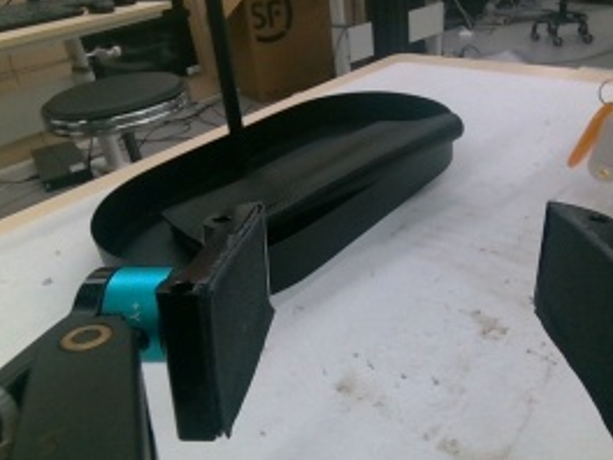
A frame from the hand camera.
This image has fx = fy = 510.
Are the camera and the point at [293, 187] separated by more than 71 centimeters? -> nope
Tell me how far into the scene the point at [542, 133] sits, measured from the camera. Tell me briefly. -> It's roughly 41.7 centimeters from the lens.
How far is the point at [275, 300] away from the point at [314, 456]? Tell me briefly. -> They're about 9.9 centimeters apart.
